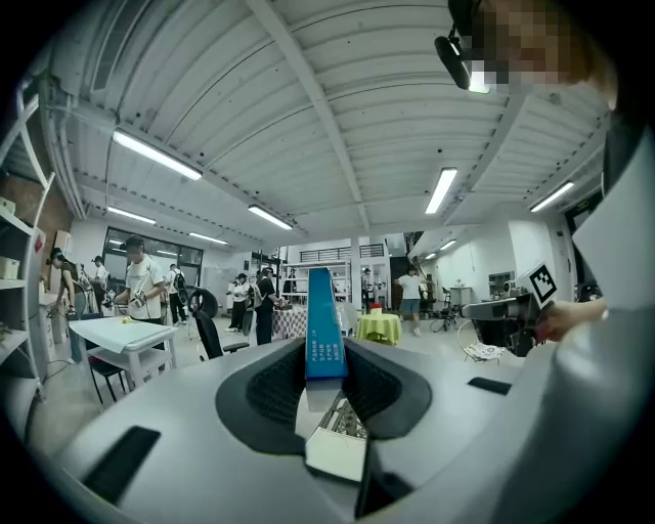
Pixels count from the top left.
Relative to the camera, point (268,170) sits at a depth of 2.04 metres.
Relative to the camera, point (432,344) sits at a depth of 2.37 metres.
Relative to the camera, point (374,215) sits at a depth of 3.51 metres.
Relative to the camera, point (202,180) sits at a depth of 1.78 metres.
